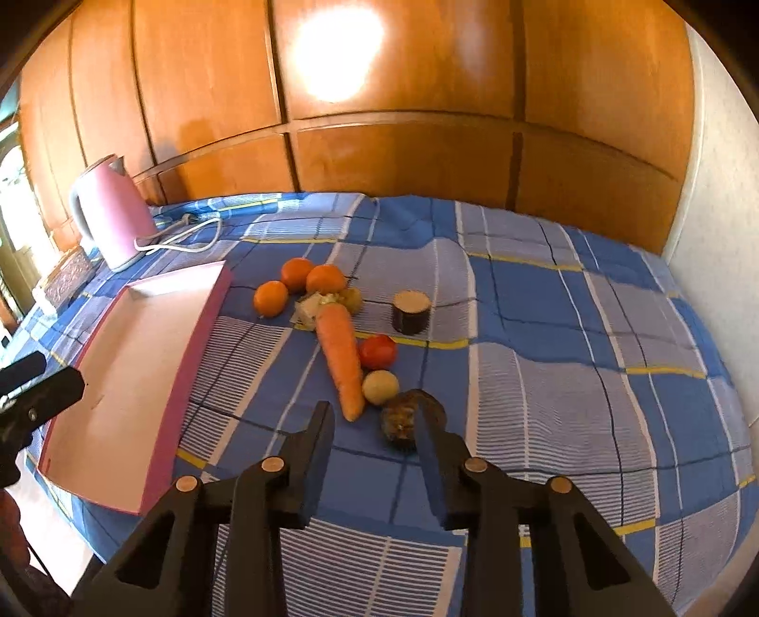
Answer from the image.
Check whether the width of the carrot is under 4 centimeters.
yep

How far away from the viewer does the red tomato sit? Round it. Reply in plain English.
The red tomato sits 22 centimeters from the camera.

